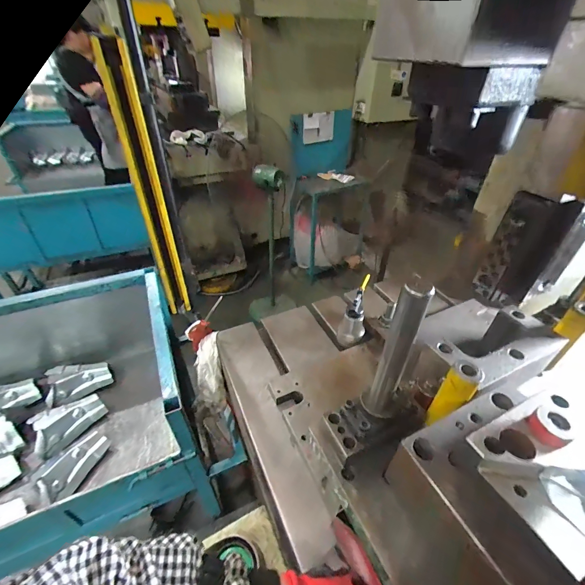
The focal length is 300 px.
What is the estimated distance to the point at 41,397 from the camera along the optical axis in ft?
3.653

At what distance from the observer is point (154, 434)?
3.454 ft

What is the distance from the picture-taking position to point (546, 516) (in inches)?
11.66

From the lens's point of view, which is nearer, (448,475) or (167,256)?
(448,475)

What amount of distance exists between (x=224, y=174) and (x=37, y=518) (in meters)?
2.171

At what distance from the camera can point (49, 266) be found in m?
2.290

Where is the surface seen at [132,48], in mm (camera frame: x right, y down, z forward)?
(-284, -435, 541)

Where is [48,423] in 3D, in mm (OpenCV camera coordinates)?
(-806, 432, 1002)

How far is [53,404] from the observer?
3.631 ft

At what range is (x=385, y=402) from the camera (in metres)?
0.425

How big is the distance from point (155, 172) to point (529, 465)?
745mm

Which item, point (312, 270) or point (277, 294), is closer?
point (277, 294)

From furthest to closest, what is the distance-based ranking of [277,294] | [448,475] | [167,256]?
1. [277,294]
2. [167,256]
3. [448,475]

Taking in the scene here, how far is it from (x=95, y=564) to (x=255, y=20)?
9.437 ft

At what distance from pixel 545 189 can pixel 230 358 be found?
66.0 centimetres

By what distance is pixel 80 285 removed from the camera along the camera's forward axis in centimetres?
103.7

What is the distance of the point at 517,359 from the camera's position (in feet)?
1.621

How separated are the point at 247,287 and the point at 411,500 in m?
2.620

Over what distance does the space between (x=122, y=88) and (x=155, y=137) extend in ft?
0.356

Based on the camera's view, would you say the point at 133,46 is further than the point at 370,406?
Yes

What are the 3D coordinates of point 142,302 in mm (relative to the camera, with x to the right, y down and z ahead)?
(-608, 41, 1229)

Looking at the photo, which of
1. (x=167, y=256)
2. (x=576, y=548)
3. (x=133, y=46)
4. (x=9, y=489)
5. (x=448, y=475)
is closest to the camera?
(x=576, y=548)

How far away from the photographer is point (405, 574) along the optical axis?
37.0 cm
